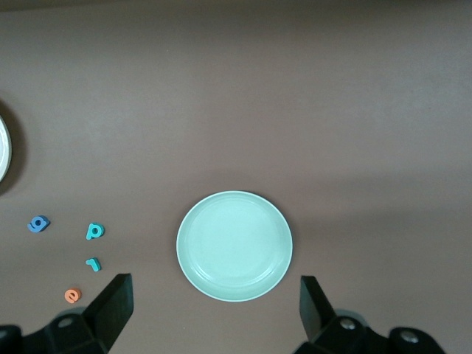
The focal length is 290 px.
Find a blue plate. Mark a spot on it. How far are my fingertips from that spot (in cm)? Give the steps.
Where the fingertips would meet: at (219, 282), depth: about 16.4 cm
Blue plate: at (234, 236), depth: about 50.7 cm
Forward = object depth - fingertip depth = 50.7 - 16.4 = 34.3 cm
Right of the fingertips: about 0.6 cm
Down from the fingertips: about 4.4 cm
Straight-line distance = sqrt(forward^2 + right^2 + down^2) = sqrt(34.3^2 + 0.6^2 + 4.4^2) = 34.6 cm
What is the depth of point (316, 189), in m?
0.496
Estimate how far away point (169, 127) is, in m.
0.488
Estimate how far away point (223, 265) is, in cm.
51.4
